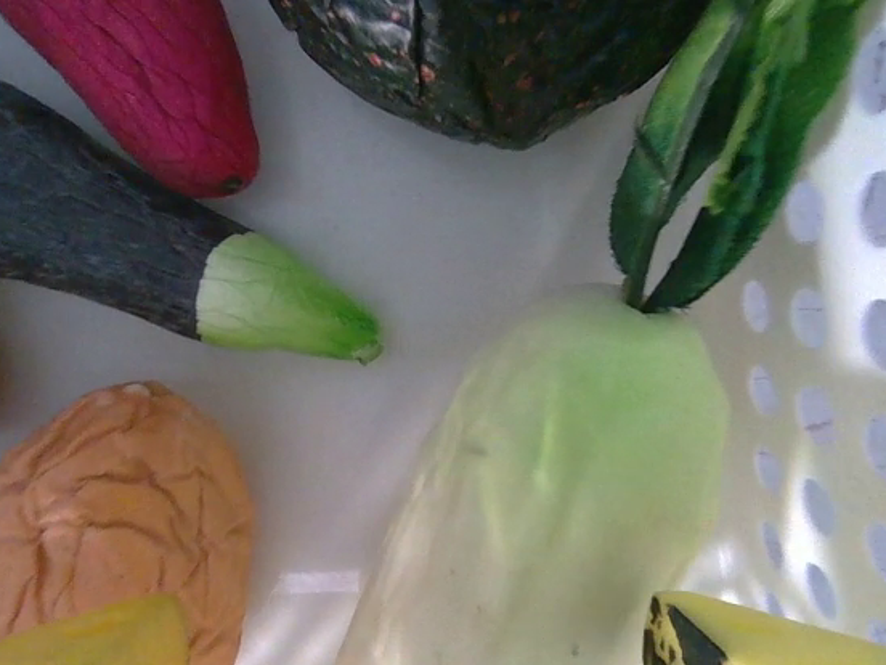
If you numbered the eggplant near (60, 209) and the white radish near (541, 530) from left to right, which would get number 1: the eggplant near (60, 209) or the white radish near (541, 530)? the eggplant
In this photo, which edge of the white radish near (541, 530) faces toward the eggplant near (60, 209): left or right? left
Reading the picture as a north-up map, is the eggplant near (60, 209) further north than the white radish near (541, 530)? yes
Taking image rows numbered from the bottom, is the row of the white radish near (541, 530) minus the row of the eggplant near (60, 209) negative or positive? negative
